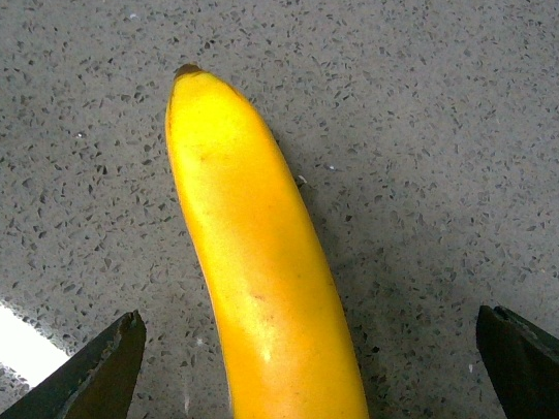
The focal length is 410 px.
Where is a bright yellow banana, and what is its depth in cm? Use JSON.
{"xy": [300, 408], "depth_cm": 9.6}
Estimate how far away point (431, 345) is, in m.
0.14
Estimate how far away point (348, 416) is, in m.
0.10
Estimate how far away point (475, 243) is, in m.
0.15
